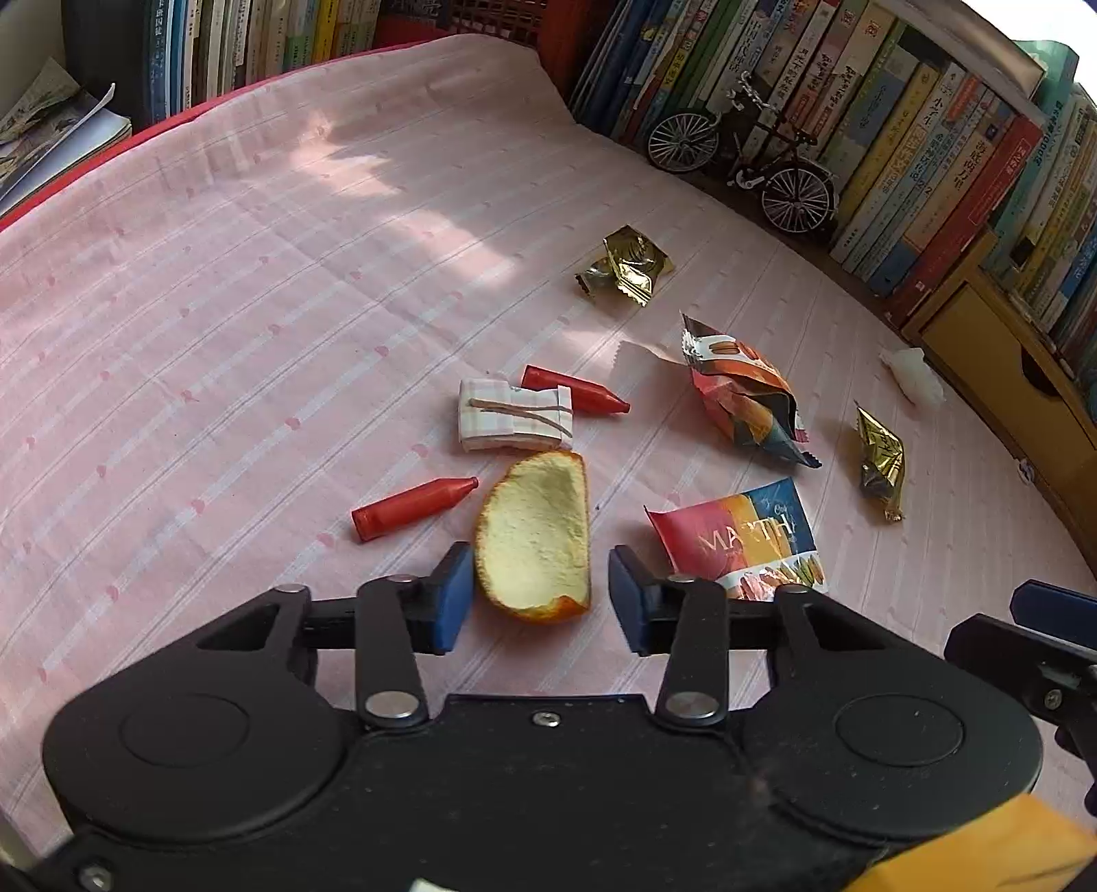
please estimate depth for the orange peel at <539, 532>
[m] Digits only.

0.157

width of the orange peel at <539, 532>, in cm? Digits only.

3.6

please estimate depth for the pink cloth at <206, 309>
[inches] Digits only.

7.6

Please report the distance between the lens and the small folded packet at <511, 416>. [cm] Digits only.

19.0

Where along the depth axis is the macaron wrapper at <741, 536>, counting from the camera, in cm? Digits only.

18.1

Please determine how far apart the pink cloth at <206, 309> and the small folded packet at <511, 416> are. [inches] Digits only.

6.0

